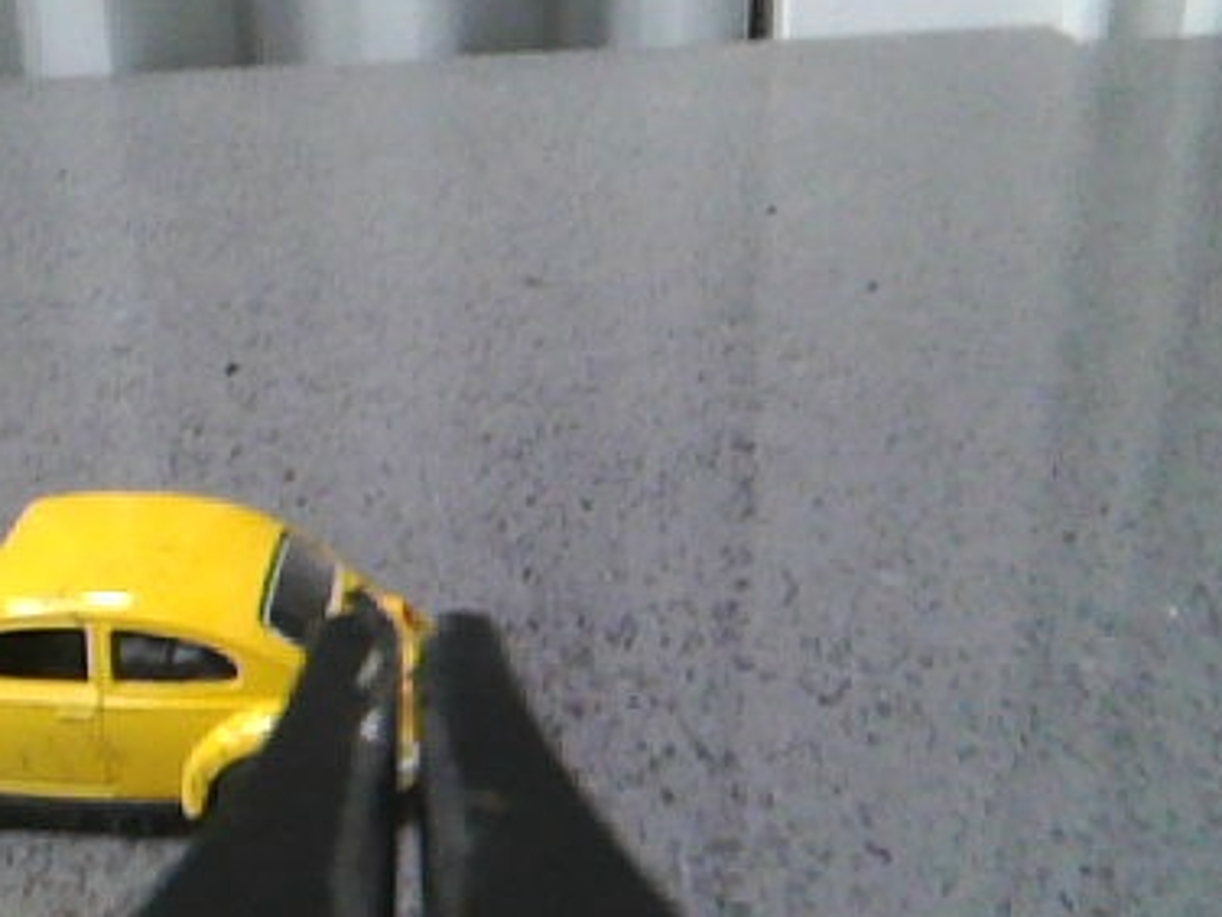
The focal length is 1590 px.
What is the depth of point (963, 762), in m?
0.252
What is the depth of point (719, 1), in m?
0.662
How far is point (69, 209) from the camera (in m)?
0.505
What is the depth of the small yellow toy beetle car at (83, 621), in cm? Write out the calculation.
Real size ~ 4.7 cm
Endpoints: (80, 495), (89, 797)
Size in pixels = sqrt((89 - 80)**2 + (797 - 495)**2) = 302 px
Distance = focal length * real size / size in pixels = 1590 * 4.7 / 302 = 24.7 cm
